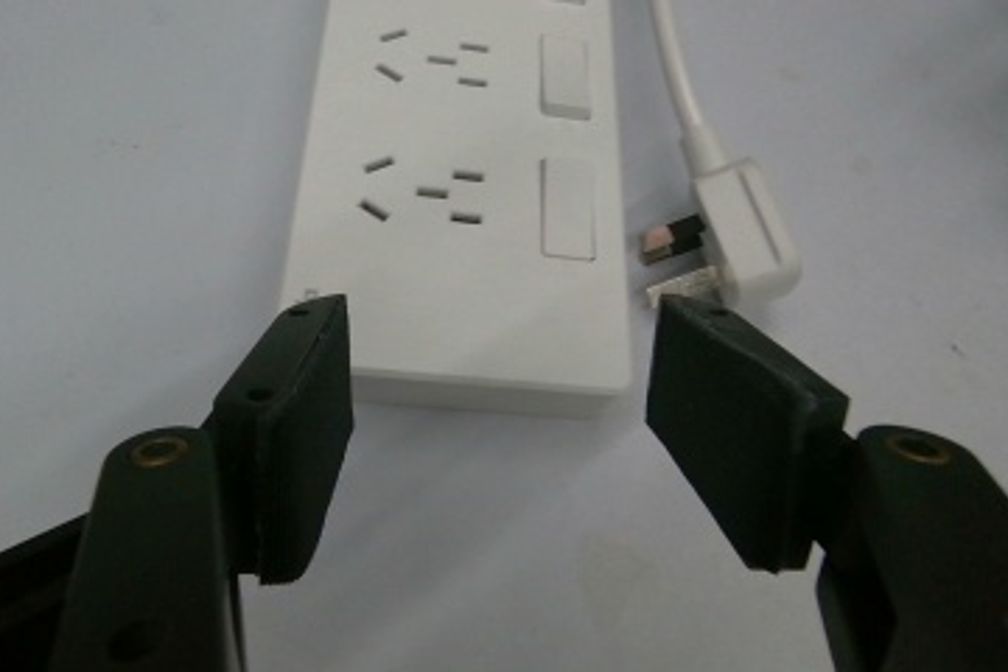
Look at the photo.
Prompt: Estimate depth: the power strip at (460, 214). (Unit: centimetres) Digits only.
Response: 15.3

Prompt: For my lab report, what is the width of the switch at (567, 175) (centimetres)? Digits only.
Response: 1.3

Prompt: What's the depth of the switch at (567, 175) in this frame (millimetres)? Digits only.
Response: 158

